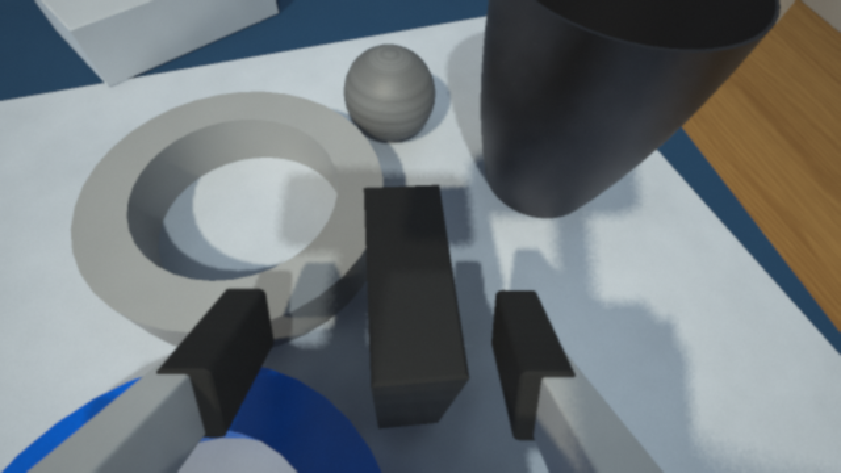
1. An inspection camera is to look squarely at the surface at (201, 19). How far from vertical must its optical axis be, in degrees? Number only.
90
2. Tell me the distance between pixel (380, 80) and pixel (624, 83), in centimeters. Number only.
9.9
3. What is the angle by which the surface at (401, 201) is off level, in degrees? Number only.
0
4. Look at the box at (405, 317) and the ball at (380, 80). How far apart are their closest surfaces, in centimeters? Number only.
6.9
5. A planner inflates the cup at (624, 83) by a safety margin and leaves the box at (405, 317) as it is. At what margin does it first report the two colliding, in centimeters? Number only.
4.4
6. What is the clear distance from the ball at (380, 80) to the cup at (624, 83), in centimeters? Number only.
2.4
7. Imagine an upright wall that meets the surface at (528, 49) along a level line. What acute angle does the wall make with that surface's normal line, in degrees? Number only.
88
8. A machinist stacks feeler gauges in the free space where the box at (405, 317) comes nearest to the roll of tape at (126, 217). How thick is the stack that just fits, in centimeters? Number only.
0.4
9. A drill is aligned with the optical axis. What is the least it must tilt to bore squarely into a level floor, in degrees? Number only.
32
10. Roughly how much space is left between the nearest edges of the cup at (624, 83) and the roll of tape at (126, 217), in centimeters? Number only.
4.4
